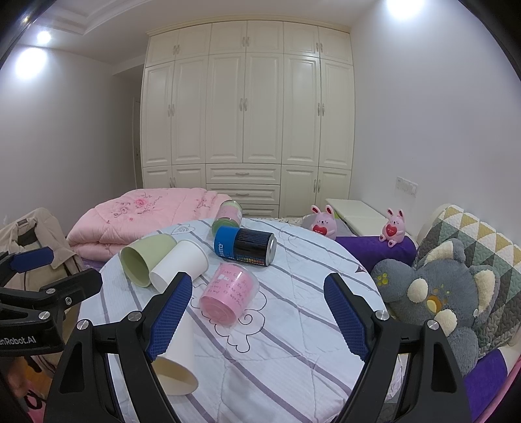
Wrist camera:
Determine the physical width of the pink cup seen at (x=232, y=287). No need to be exact. Use a full sentence.
To grasp the pink cup seen at (x=232, y=287), the gripper must open about 6 cm.

How far are the white paper cup seen at (x=187, y=257) and the blue can seen at (x=239, y=244) from each other? No need to be exact. Use a full sentence.
The straight-line distance between the white paper cup seen at (x=187, y=257) and the blue can seen at (x=239, y=244) is 10 cm.

